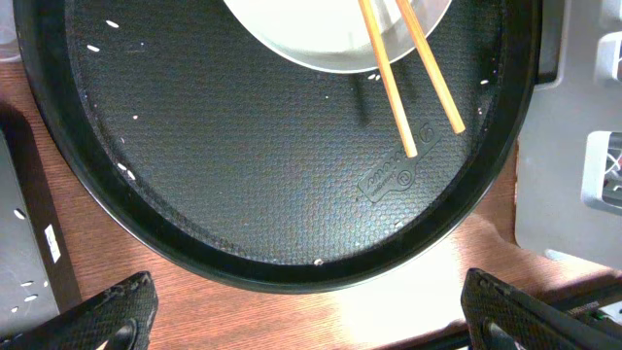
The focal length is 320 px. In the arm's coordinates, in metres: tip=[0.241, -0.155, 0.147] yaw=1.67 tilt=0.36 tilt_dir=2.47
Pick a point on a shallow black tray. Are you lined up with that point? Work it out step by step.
Shallow black tray: pixel (266, 188)
Where the gripper would land: (258, 181)
Error right in the picture ≈ 0.006 m
Error up in the picture ≈ -0.006 m
Picture right, in the arm's axes = (cos(yaw), sin(yaw)) = (cos(1.67), sin(1.67)) = (-0.099, 0.995)
Picture up, in the arm's axes = (-sin(yaw), cos(yaw)) = (-0.995, -0.099)
Move = error right × picture right + error up × picture up = 0.006 × (-0.099, 0.995) + (-0.006) × (-0.995, -0.099) = (0.005, 0.007) m
New position = tip + move = (0.241, -0.155) + (0.005, 0.007) = (0.246, -0.148) m
Length of the move = √(0.005² + 0.007²) = 0.009 m
Lined up (within 0.02 m)? 0.009 < 0.02, so yes
